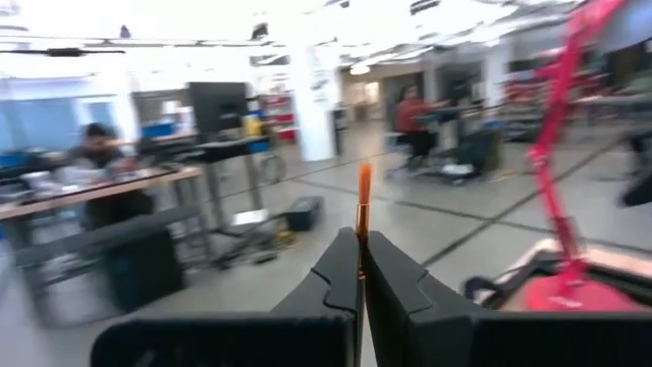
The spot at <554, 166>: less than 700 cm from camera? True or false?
true

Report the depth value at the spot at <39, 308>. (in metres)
approx. 2.122 m

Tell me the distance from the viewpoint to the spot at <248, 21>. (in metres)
approx. 5.360 m

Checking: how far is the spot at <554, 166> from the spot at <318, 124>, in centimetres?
approx. 366.9 cm

